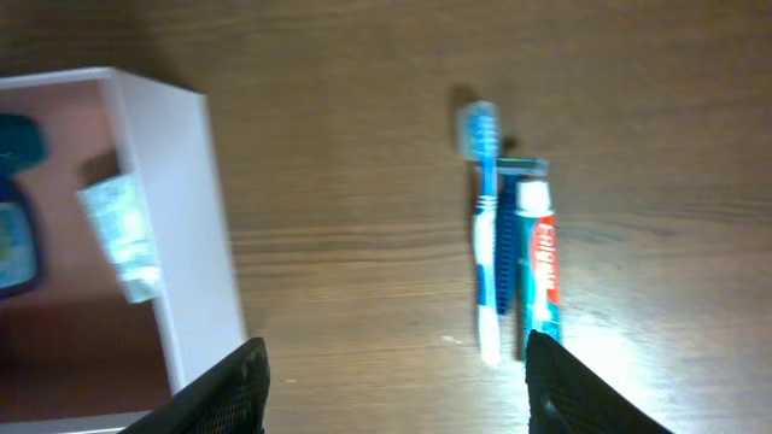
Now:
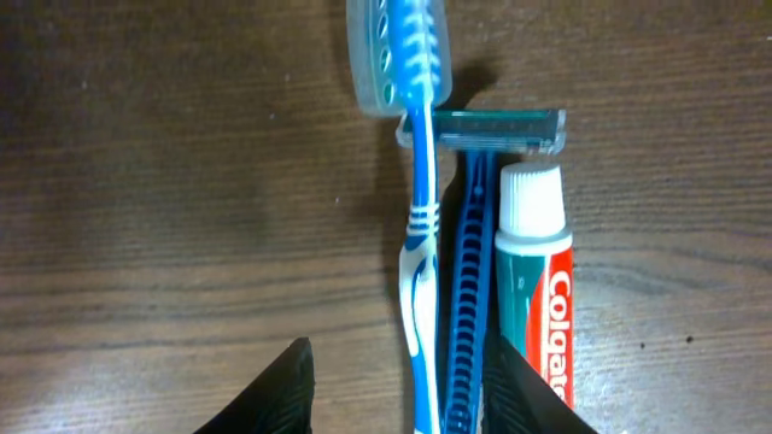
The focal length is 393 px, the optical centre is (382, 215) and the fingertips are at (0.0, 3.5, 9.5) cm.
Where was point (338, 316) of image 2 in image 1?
[444, 250]
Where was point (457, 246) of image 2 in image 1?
[501, 215]
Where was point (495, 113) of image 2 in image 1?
[518, 159]
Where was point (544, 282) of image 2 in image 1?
[539, 229]
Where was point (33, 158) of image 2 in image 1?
[322, 177]
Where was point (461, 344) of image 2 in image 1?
[504, 261]
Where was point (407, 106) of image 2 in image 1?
[480, 157]
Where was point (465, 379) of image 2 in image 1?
[506, 278]
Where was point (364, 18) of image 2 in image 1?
[463, 124]
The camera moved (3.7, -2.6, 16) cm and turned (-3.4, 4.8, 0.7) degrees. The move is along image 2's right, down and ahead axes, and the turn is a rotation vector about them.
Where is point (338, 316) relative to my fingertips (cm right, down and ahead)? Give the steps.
Same point in image 1: (444, 250)
Lens distortion: small
Without the rotation = (444, 250) rotated by (3.4, -4.8, -0.7) degrees = (411, 226)
Disparity in y = 226 - 316 = -90 px
Pixels from centre = 226 - 215 = 11 px
Depth = (focal length * move down - pixels from centre * move ahead) / disparity = (393 * (-2.6) - 11 * 16) / (-90) = (-1021.8 - 176) / (-90) = -1197.8 / (-90) = 13.3 cm
Right of the camera = (x - centre x) * depth / focal length = (338 - 382) * 13.3 / 393 = -1.5 cm
Down from the camera = (y - centre y) * depth / focal length = (316 - 215) * 13.3 / 393 = 3.4 cm
From the fingertips = (right, down, depth) - fingertips = (-1.5, 3.4, 13.3) - (0.0, 3.5, 9.5) = (-1.5, -0.1, 3.8) cm
Between the fingers? no
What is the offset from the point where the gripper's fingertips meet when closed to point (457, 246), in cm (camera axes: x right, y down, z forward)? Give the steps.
Same point in image 1: (501, 215)
Lens distortion: small
Without the rotation = (501, 215) rotated by (3.4, -4.8, -0.7) degrees = (466, 191)
Disparity in y = 191 - 246 = -55 px
Pixels from centre = 191 - 215 = -24 px
Depth = (focal length * move down - pixels from centre * move ahead) / disparity = (393 * (-2.6) - (-24) * 16) / (-55) = (-1021.8 - (-384)) / (-55) = -637.8 / (-55) = 11.6 cm
Right of the camera = (x - centre x) * depth / focal length = (457 - 382) * 11.6 / 393 = 2.2 cm
Down from the camera = (y - centre y) * depth / focal length = (246 - 215) * 11.6 / 393 = 0.9 cm
From the fingertips = (right, down, depth) - fingertips = (2.2, 0.9, 11.6) - (0.0, 3.5, 9.5) = (2.2, -2.6, 2.1) cm
Between the fingers? no
